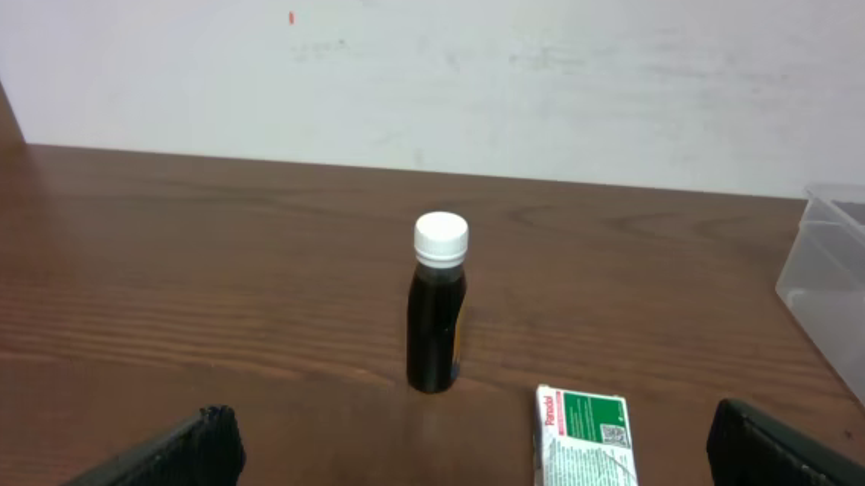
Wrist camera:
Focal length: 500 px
What's the distance to the small dark bottle located at 437,291 from the camera position?

28.0 cm

Looking at this photo, what's the depth of the white cap located at 440,227?

27.1 cm

Before I pick it up, is the small dark bottle located at 437,291 wider than 5.9 cm? Answer yes or no.

no

